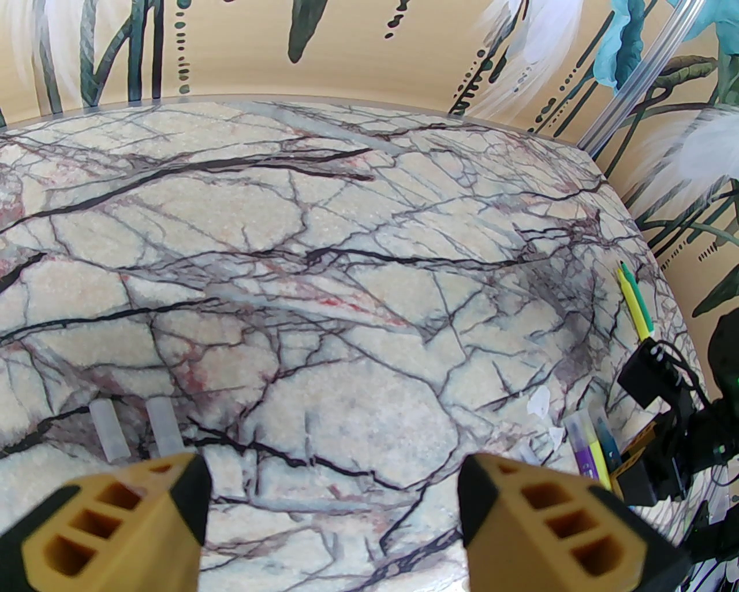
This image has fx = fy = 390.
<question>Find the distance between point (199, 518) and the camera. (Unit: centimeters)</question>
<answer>8.0 centimeters</answer>
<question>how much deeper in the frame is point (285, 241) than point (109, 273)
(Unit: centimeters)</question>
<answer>5.7 centimeters</answer>
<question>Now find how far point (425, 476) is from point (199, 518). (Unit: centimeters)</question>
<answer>18.5 centimeters</answer>
